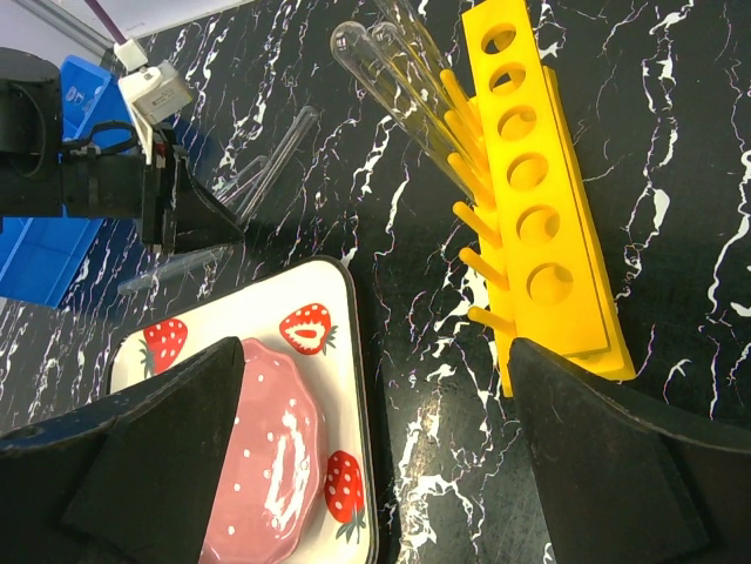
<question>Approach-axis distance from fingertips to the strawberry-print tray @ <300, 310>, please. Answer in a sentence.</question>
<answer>Moving straight along its axis, the tool tip reaches the level of the strawberry-print tray @ <300, 310> after 0.172 m.</answer>
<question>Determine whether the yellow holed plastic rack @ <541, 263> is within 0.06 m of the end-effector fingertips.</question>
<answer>Nope</answer>
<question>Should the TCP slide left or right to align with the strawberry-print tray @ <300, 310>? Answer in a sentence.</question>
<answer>Relative to the gripper, the strawberry-print tray @ <300, 310> is on the left.</answer>
